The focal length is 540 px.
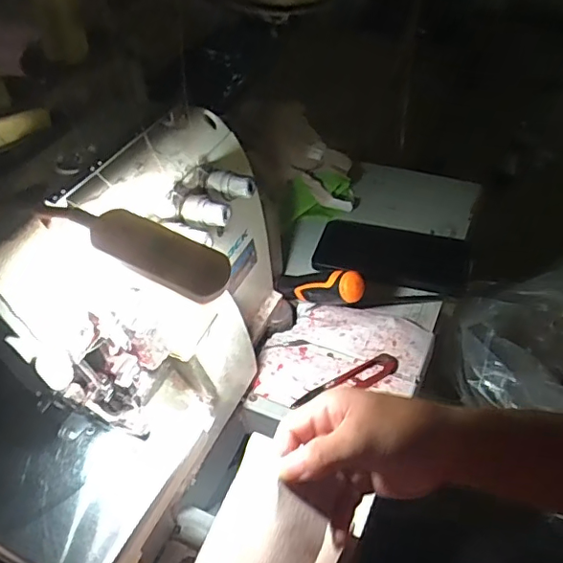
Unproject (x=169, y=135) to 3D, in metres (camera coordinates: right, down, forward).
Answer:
(-0.079, -0.103, 0.383)

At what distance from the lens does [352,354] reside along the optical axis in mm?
516

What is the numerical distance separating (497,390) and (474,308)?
105 millimetres

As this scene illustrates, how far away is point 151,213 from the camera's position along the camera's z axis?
37.1 cm

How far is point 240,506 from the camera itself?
317mm

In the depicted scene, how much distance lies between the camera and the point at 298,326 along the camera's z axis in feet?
1.776

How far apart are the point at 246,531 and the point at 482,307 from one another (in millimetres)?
380

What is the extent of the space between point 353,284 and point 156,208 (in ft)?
0.649

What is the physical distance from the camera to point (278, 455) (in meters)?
0.327

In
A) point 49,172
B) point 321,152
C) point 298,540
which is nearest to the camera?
point 298,540

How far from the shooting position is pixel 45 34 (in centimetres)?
61.5

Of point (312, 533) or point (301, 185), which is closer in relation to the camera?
point (312, 533)

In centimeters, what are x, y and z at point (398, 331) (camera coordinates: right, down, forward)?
(11.3, 4.8, 52.2)

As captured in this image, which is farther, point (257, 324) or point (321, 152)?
point (321, 152)

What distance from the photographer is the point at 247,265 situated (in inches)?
19.11

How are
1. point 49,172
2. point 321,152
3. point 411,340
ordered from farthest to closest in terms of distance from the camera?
point 321,152, point 411,340, point 49,172

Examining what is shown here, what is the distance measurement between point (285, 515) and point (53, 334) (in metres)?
0.168

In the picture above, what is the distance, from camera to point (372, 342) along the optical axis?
20.35 inches

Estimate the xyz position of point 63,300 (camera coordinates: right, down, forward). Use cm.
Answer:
(-12.5, 1.1, 31.2)

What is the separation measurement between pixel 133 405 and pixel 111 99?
2.110ft

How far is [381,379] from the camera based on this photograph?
0.495 m

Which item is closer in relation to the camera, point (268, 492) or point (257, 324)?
point (268, 492)

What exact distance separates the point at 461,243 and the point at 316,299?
0.219 meters
